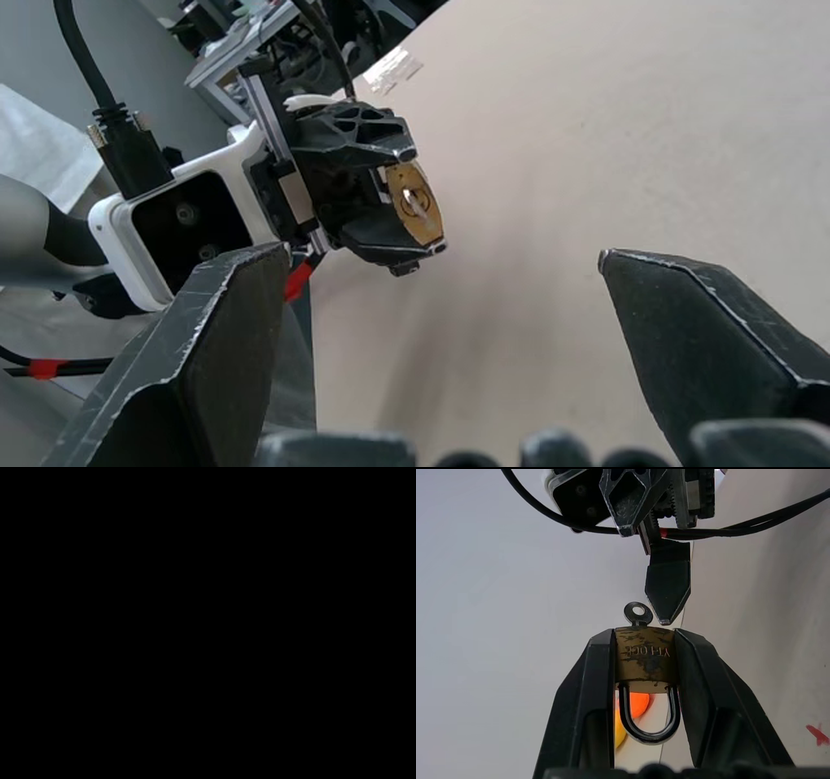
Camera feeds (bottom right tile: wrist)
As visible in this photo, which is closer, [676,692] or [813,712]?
[676,692]

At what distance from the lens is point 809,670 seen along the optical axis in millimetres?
167

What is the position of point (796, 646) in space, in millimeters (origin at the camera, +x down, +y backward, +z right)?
(16, -186, 129)

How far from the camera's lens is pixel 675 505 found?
0.159m

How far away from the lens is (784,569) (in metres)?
0.237

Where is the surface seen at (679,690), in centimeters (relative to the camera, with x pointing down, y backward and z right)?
(2.4, -9.2, 2.1)

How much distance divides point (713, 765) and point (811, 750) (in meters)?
0.119

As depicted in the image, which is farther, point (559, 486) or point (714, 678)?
point (559, 486)

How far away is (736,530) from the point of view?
19.3 cm

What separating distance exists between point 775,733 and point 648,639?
0.162ft

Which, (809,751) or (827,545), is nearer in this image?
(809,751)

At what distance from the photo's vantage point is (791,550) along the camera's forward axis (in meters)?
0.237

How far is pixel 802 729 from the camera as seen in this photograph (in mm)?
154

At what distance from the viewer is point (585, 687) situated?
0.065 metres

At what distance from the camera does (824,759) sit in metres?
0.135

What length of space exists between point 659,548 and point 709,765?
14.1 centimetres

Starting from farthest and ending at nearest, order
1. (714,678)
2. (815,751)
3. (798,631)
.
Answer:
(798,631), (815,751), (714,678)

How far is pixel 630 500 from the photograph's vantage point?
0.333ft

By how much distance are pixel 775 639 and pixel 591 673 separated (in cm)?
19.6

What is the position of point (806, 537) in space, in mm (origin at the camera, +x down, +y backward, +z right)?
(-78, -223, 164)

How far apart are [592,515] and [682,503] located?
0.071m

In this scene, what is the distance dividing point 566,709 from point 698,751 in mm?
38

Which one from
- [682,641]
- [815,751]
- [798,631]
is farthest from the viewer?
[798,631]
